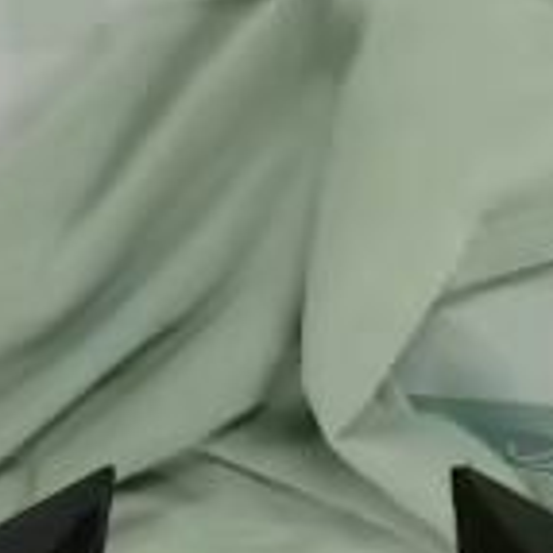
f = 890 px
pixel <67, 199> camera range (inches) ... 13
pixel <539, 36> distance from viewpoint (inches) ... 11
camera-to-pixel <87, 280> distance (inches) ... 13
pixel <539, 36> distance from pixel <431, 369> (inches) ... 4
